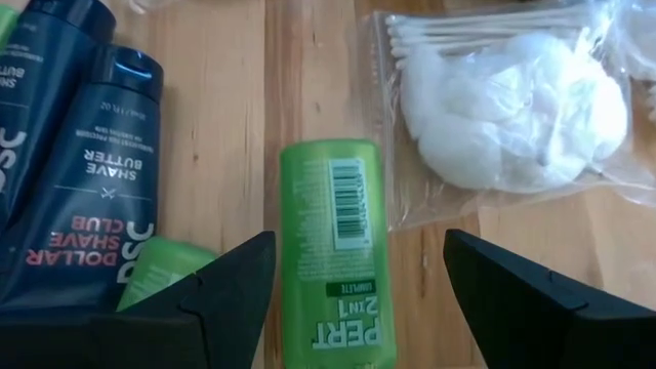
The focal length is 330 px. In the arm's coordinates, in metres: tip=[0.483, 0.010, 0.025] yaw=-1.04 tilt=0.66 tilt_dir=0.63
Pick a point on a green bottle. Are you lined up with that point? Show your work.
Green bottle: pixel (338, 314)
Where the gripper would land if lowered straight down: (366, 241)
Offset right in the picture ≈ -0.009 m
Offset up in the picture ≈ -0.023 m
Picture right, in the arm's axes = (cos(yaw), sin(yaw)) = (cos(-1.04), sin(-1.04)) = (0.506, -0.862)
Picture up, in the arm's axes = (-sin(yaw), cos(yaw)) = (0.862, 0.506)
Move = offset right × picture right + offset up × picture up = -0.009 × (0.506, -0.862) + (-0.023) × (0.862, 0.506) = (-0.024, -0.004) m
Goal = tip + move = (0.483, 0.010) + (-0.024, -0.004) = (0.459, 0.006) m
Length of the move = √((-0.024)² + (-0.004)²) = 0.024 m
Lined up (within 0.02 m)? 0.024 ≥ 0.02, so no
